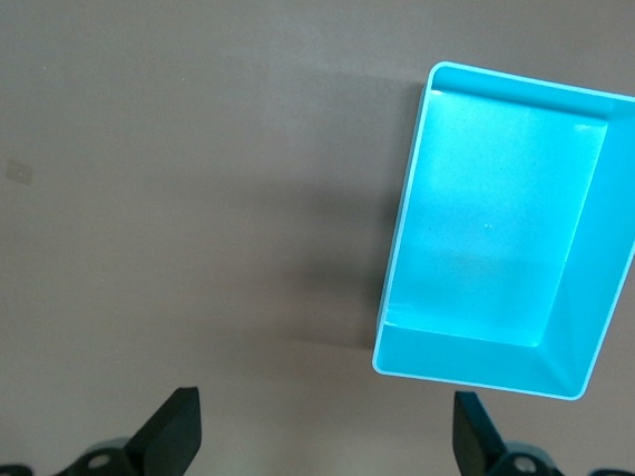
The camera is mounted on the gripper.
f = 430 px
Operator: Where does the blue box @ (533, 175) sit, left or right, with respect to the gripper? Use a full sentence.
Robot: Horizontally, the blue box @ (533, 175) is offset from the gripper to the right.
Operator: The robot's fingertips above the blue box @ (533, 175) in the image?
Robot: No.
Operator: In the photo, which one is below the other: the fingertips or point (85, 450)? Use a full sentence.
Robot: Point (85, 450) appears below the fingertips in the photo.
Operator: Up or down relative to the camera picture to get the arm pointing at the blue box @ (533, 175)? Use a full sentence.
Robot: In the wrist camera image, pointing straight at the blue box @ (533, 175) requires the gripper to move up.
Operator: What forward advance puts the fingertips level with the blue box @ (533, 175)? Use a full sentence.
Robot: The fingertips would draw even with the blue box @ (533, 175) after a forward move of 0.352 metres.
